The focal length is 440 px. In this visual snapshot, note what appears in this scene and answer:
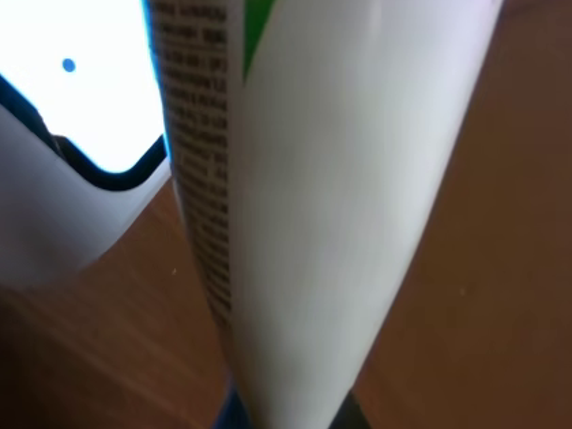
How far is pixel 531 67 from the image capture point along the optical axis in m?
0.217

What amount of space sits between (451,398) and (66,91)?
452mm

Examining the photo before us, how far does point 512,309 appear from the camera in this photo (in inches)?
13.22

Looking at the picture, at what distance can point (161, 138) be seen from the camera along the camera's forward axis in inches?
6.08

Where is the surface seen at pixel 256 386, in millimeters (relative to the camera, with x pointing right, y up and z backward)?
(-4, -26, -65)

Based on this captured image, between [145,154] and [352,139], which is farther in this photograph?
[145,154]

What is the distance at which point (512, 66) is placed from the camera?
21.9 centimetres

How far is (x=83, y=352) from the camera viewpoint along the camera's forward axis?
0.190 metres

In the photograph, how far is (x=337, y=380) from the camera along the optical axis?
66 millimetres

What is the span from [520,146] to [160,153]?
19.9cm

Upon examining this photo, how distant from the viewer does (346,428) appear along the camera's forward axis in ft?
0.209

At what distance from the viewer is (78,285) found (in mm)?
194

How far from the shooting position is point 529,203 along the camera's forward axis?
269mm

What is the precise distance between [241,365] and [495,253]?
0.281 m

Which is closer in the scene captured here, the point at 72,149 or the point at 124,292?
the point at 72,149

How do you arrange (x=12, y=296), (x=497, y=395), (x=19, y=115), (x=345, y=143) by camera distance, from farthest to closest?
(x=497, y=395), (x=12, y=296), (x=19, y=115), (x=345, y=143)

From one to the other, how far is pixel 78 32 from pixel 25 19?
14 mm

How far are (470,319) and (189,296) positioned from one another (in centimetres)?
23.5

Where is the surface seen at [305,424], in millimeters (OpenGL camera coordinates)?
(3, -32, -66)

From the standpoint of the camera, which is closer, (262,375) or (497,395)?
(262,375)

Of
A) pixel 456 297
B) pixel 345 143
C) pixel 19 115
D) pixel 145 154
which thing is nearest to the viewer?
pixel 345 143

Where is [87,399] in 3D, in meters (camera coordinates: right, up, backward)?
(-0.085, -0.079, -0.187)

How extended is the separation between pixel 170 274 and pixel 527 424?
413 millimetres
